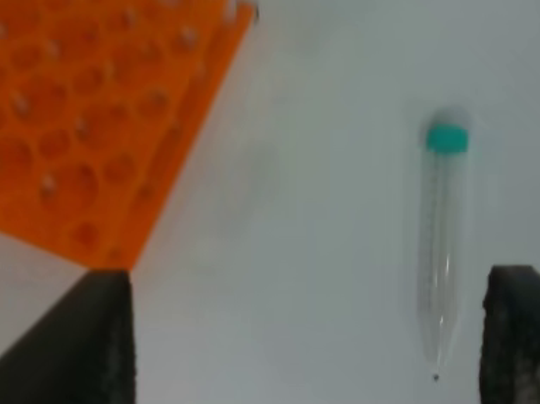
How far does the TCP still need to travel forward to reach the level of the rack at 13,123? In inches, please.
It's 10.9 inches.

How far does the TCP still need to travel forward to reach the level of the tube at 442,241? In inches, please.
It's 10.1 inches.

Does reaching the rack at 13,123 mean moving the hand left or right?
I'm going with left.

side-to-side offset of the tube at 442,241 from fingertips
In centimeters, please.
About 7.6 centimeters to the right.

